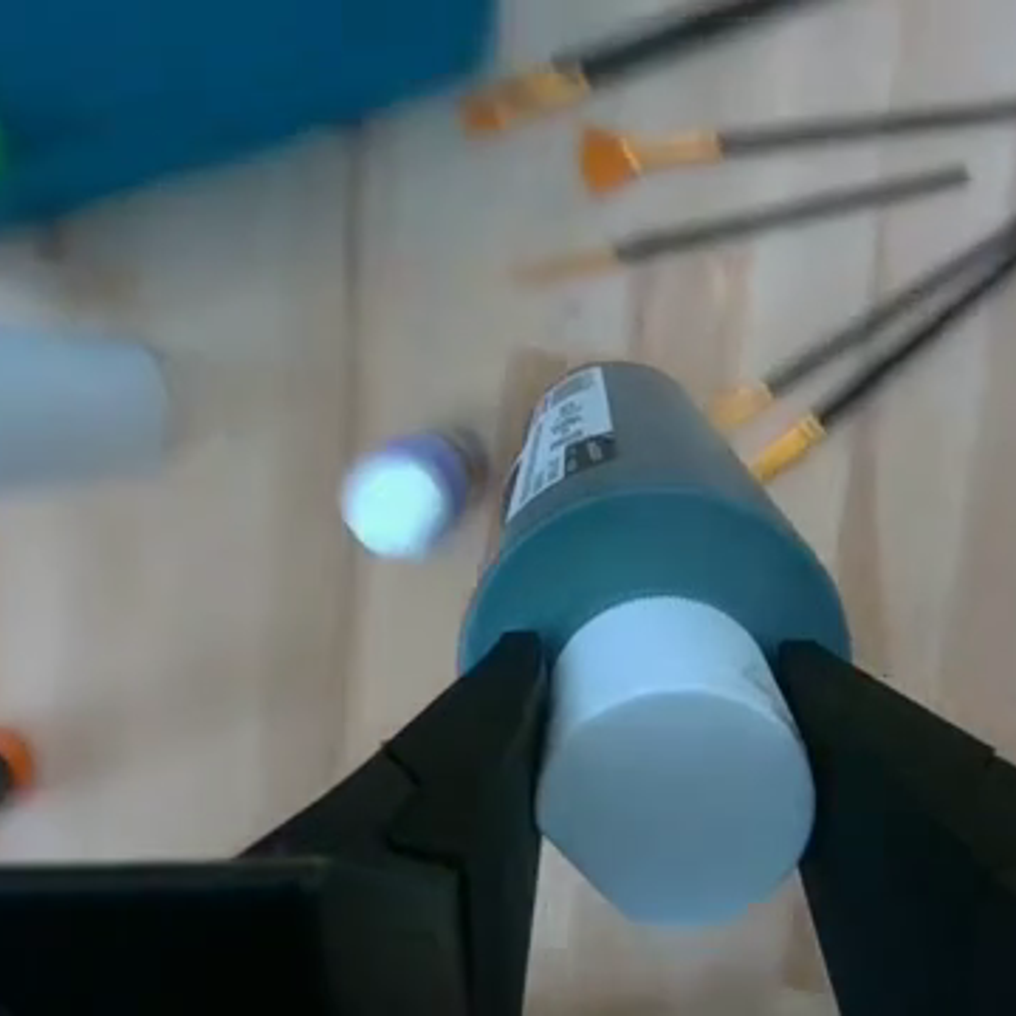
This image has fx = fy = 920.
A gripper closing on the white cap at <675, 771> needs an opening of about 1.0 inches.
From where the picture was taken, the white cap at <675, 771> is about 3.3 inches away.
